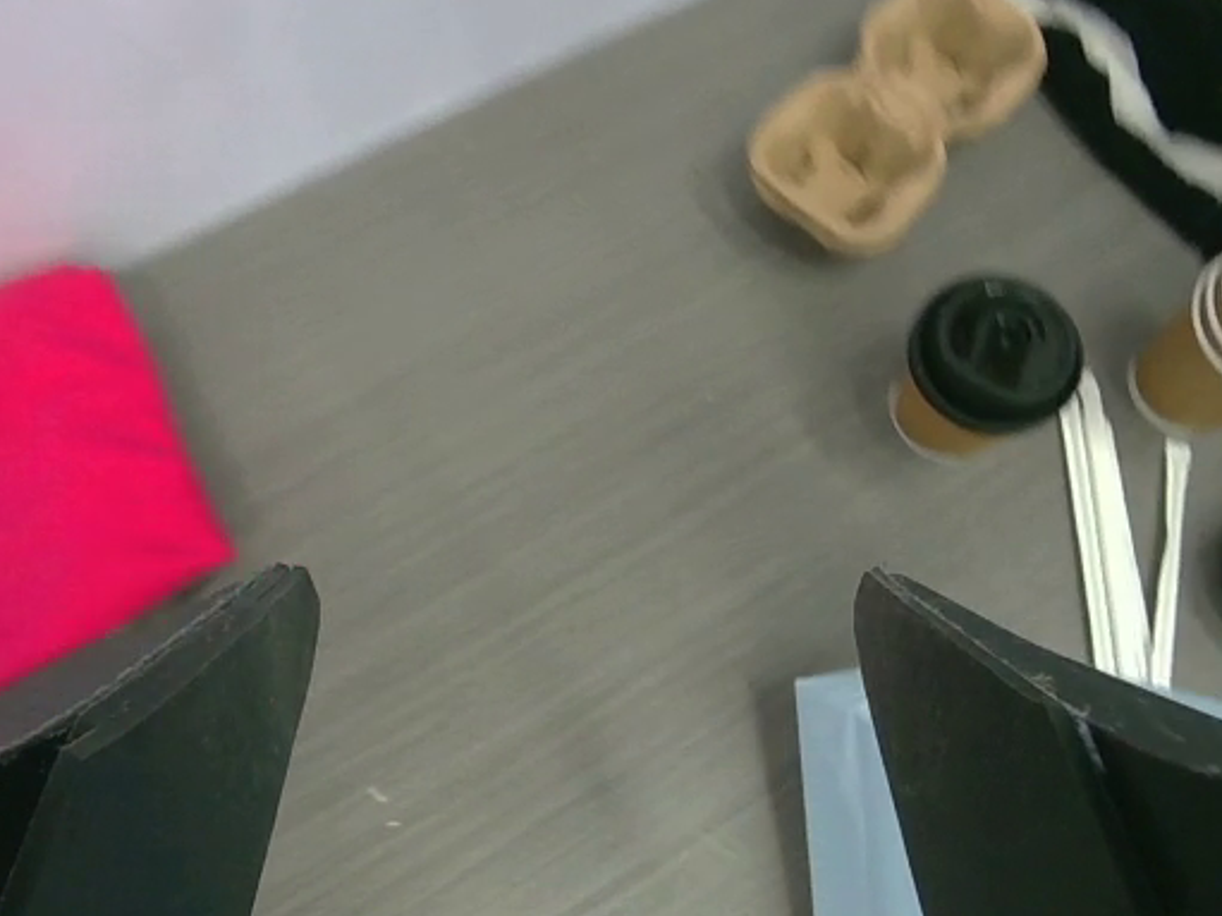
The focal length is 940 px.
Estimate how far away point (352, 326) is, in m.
0.588
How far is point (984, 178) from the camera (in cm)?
62.1
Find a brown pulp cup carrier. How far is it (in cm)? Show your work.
Location: (850, 156)
Edges: (775, 106), (924, 210)
Apparent size = √((924 - 775)² + (210 - 106)²) = 182 px
Actual size ≈ 11.1 cm
Depth = focal length × actual size / apparent size = 940 × 11.1 / 182 = 57.3 cm
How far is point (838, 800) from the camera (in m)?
0.506
